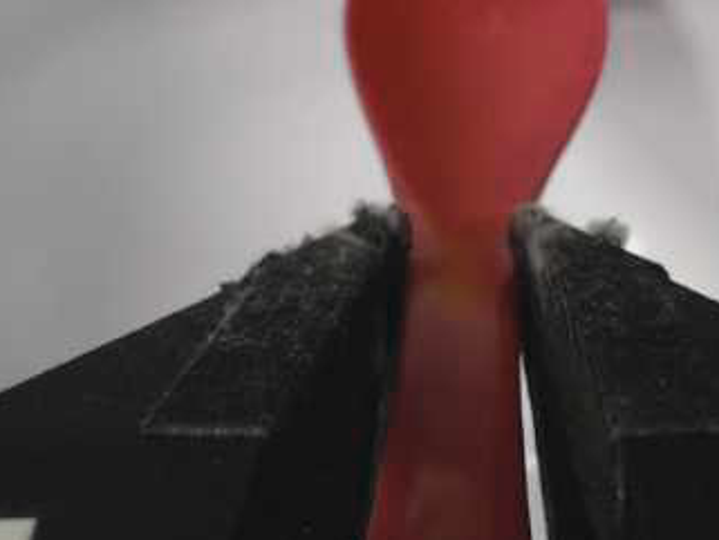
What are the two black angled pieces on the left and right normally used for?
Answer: Gripping objects
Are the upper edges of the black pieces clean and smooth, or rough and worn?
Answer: Rough and worn
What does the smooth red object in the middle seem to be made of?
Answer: Probably plastic
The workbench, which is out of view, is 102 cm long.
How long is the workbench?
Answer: The workbench is 102 cm long.
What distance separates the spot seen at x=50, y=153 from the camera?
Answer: The camera is 0.236m from the spot seen at x=50, y=153.
